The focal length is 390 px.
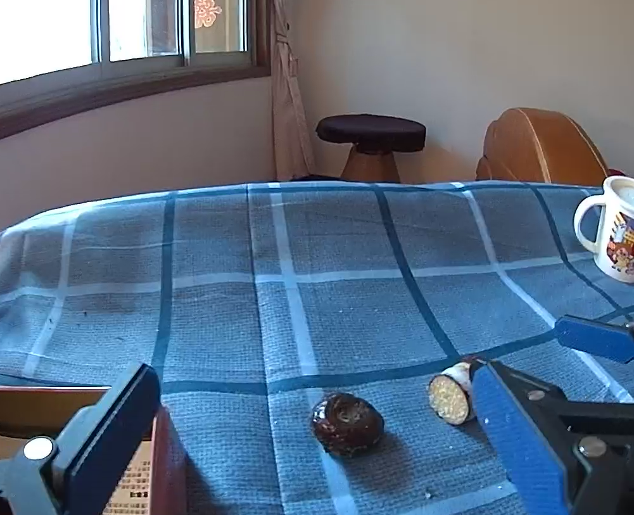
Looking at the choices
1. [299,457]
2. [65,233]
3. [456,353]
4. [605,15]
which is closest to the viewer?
[299,457]

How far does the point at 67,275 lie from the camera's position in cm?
29.7

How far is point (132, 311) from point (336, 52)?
7.829 feet

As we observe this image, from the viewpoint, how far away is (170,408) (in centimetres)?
21.4

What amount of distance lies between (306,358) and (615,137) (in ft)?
8.592

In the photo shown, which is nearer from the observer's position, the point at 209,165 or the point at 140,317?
the point at 140,317

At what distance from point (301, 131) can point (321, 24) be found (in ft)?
2.436

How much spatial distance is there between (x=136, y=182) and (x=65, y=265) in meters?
1.183

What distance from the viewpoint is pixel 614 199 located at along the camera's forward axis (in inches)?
12.49

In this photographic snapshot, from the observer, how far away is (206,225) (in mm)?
343

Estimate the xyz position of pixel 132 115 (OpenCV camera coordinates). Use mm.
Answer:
(-685, -526, 1252)

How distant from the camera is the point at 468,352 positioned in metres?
0.261

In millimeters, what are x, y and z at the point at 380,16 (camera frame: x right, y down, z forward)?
(394, -1491, 2040)

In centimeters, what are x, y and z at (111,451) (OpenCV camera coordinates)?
(-5.2, 4.9, 7.9)

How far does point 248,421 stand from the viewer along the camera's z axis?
20.8cm

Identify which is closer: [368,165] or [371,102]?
[368,165]

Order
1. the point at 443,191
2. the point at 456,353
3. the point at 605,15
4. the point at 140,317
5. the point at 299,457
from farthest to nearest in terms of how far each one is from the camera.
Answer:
the point at 605,15
the point at 443,191
the point at 140,317
the point at 456,353
the point at 299,457

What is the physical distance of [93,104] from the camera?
3.480 feet

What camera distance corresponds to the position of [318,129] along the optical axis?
6.617ft

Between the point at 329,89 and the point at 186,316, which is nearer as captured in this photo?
the point at 186,316

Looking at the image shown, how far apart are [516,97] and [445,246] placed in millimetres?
2186

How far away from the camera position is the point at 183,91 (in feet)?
4.917

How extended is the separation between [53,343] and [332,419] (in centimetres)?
22.2
